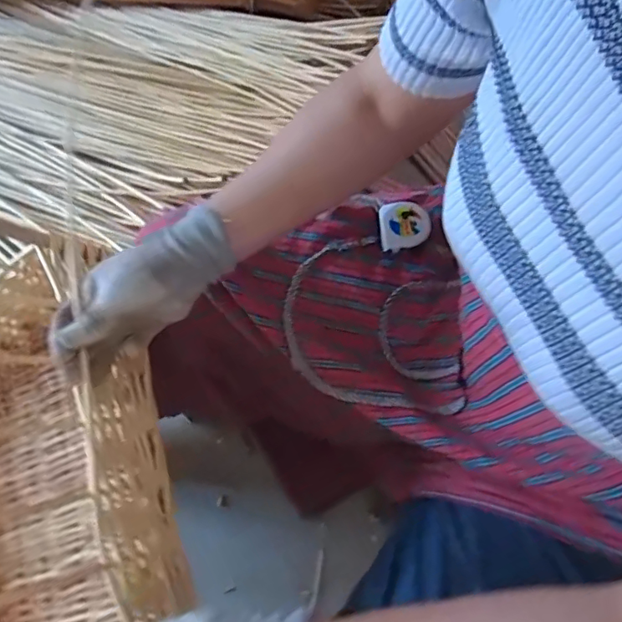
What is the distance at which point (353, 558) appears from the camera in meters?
0.779

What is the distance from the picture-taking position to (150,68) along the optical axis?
1020mm

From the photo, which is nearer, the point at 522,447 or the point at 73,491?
the point at 522,447

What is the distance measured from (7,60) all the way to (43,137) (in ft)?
0.660

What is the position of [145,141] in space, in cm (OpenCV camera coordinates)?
(-30.0, -30.6, 97.2)

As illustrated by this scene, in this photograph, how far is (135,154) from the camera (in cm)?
96.7

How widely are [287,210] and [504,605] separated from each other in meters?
0.339

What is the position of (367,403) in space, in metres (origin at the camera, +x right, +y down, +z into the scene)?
(0.054, 0.089, 0.514)

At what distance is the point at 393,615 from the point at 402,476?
508mm

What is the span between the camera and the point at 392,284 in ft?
1.800

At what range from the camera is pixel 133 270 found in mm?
448

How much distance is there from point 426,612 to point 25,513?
466 millimetres

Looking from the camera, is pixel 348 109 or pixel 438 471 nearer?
pixel 348 109

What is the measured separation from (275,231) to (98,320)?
169 millimetres

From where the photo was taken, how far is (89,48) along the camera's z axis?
1.069m

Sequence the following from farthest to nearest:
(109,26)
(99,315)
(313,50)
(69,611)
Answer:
(109,26) > (313,50) > (69,611) > (99,315)

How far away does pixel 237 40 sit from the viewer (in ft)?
3.270

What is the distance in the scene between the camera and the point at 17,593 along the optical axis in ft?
1.884

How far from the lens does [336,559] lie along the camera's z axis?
0.781m

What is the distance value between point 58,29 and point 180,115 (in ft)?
1.285

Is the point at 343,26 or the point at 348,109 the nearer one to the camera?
the point at 348,109

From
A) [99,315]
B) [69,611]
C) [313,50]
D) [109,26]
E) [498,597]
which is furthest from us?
[109,26]

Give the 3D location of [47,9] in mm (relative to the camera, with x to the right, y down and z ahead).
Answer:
(-535, -611, 1089)
